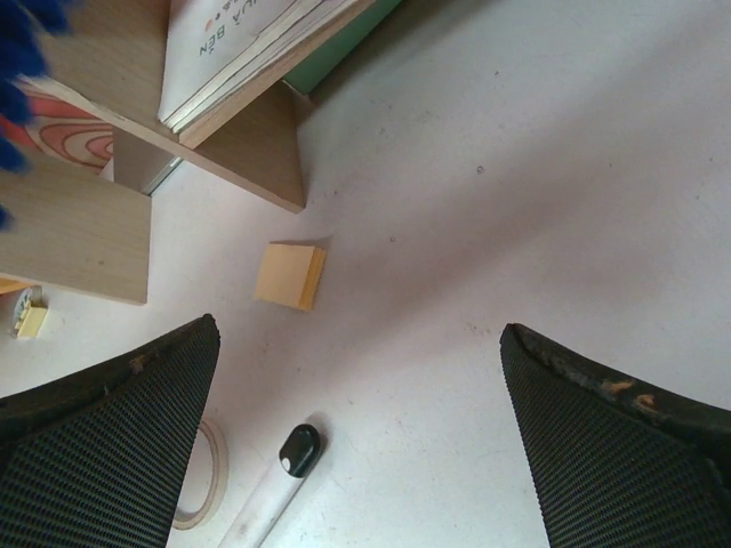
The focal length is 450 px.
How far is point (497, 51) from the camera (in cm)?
31.6
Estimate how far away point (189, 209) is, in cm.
51.6
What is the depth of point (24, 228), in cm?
43.8
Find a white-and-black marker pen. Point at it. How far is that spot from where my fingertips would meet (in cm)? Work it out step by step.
Where the fingertips would meet: pixel (359, 331), depth ≈ 14.9 cm
White-and-black marker pen: pixel (281, 481), depth ≈ 31.6 cm
Forward = object depth - fingertip depth = 31.6 - 14.9 = 16.7 cm
Right of the fingertips ≈ -5.7 cm
Down from the fingertips ≈ 12.5 cm
Straight-line distance = √(forward² + right² + down²) = √(16.7² + (-5.7)² + 12.5²) = 21.6 cm
